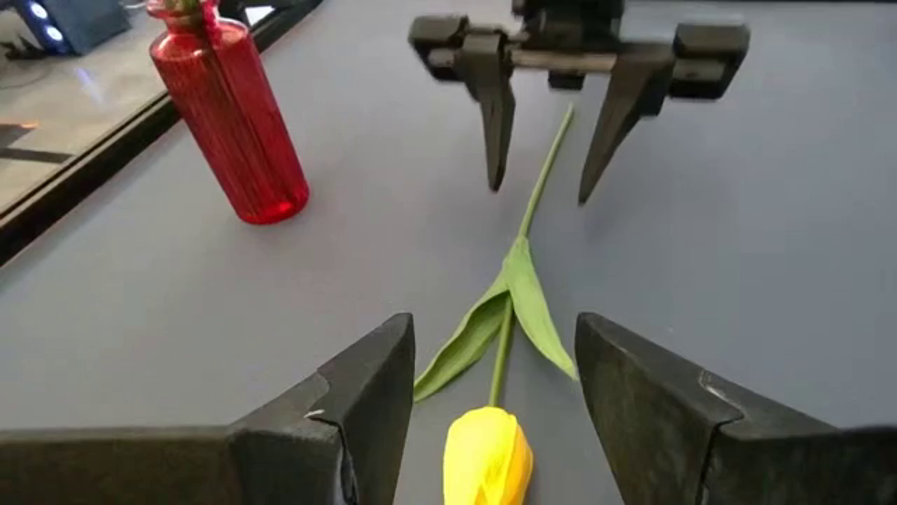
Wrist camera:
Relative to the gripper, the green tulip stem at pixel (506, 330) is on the right.
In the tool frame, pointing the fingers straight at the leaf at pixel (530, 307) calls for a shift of 3.0 cm right and 5.0 cm down.
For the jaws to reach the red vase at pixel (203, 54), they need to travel 14.0 cm left, 7.5 cm up and 15.8 cm forward.
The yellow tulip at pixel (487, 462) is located 8.2 cm from the end effector's fingertips.
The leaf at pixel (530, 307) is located 13.0 cm from the end effector's fingertips.
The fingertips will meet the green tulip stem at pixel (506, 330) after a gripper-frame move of 1.7 cm right, 6.1 cm down and 11.2 cm forward.
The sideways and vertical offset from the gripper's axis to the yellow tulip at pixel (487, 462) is 0.2 cm right and 7.4 cm down.
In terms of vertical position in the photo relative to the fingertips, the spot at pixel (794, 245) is further up.
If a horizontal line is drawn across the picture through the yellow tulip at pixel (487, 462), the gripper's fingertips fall above it.
